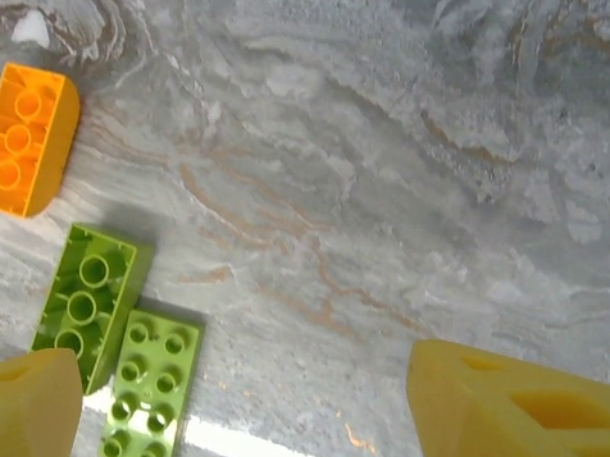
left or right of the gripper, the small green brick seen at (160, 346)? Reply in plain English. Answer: Looks like left.
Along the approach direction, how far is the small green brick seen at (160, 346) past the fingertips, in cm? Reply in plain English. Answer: Approx. 8.7 centimeters.
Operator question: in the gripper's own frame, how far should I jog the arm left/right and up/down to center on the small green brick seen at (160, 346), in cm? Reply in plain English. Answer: Go 3.2 centimeters to the left and 7.8 centimeters down.
